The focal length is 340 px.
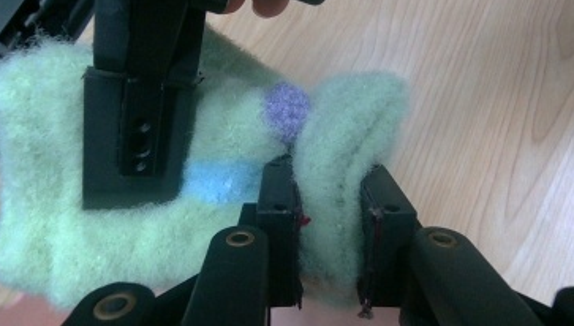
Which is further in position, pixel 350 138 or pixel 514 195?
pixel 514 195

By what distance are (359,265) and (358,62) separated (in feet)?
0.676

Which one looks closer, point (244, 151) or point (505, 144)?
point (244, 151)

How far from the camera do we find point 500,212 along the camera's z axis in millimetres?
189

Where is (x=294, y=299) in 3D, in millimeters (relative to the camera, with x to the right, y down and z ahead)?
(2, 32, 78)

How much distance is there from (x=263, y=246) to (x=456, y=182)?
0.174 meters

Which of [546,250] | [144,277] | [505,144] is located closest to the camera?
[144,277]

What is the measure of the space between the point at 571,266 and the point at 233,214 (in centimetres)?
17.8

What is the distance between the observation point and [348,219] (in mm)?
85

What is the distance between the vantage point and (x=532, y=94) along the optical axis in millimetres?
207

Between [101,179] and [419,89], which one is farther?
[419,89]

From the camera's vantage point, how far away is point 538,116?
0.659ft

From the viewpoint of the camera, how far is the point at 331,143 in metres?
0.087

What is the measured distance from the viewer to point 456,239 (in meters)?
0.070

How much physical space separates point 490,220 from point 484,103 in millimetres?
75

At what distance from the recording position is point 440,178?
0.684 feet

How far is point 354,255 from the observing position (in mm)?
84

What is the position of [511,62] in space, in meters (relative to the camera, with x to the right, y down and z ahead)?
(0.143, -0.064, 0.218)

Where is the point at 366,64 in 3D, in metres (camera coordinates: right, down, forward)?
(0.059, -0.074, 0.258)

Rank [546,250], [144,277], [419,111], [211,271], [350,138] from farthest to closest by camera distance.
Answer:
1. [419,111]
2. [546,250]
3. [144,277]
4. [350,138]
5. [211,271]

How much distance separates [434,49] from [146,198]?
0.218 meters

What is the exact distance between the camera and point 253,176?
0.099 metres
